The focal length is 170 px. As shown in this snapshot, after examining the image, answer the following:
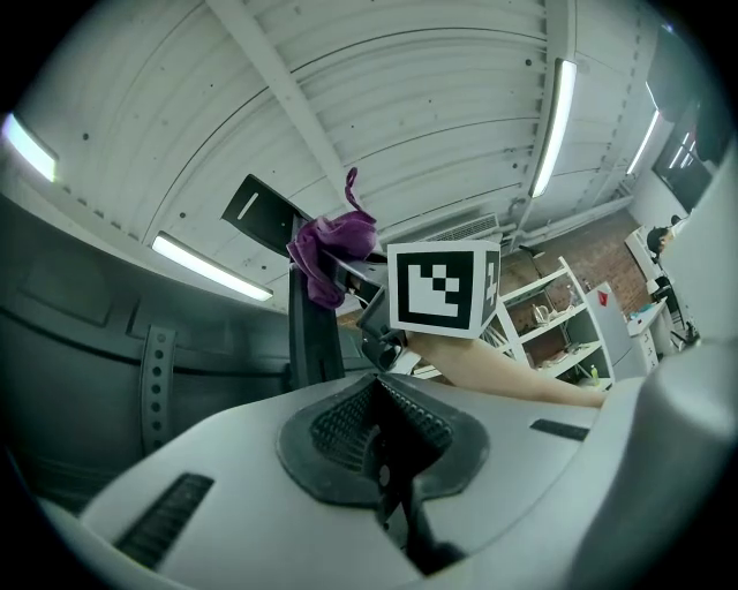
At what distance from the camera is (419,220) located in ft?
5.555

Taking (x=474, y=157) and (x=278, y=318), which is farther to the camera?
(x=474, y=157)

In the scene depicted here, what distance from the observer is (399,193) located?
4.704 feet

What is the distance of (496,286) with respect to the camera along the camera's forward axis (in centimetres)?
12.2

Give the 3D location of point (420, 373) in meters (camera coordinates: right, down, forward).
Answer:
(0.455, 0.748, 1.461)

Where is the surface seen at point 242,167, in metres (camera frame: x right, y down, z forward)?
(-0.895, -0.874, 0.910)

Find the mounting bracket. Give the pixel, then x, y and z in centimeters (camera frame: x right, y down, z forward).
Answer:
[309,335], at (-6.6, 4.9, 18.2)

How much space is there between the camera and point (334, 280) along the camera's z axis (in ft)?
0.622

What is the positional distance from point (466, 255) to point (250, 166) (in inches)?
58.66

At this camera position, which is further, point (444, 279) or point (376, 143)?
point (376, 143)

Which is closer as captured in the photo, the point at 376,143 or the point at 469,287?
the point at 469,287

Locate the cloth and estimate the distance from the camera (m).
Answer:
(332, 248), 0.184 m

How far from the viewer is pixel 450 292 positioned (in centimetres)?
10.6

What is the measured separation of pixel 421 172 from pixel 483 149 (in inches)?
24.64

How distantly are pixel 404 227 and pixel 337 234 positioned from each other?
1.685 meters

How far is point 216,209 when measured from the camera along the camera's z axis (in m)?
1.083

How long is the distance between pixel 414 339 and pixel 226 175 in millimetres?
1581

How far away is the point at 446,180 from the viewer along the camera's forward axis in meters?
1.371

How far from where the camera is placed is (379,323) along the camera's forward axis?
14.6 cm
